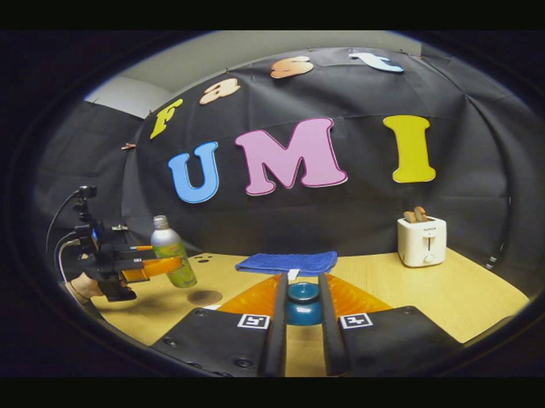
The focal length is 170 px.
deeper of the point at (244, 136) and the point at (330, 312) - the point at (244, 136)
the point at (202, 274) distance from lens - 562 millimeters
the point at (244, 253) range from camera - 714 millimeters
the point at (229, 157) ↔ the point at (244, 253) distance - 452 millimeters
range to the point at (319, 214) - 543 millimeters
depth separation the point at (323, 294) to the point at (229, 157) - 521 millimeters
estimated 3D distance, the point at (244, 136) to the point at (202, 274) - 595 millimeters
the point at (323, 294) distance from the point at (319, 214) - 465 millimeters
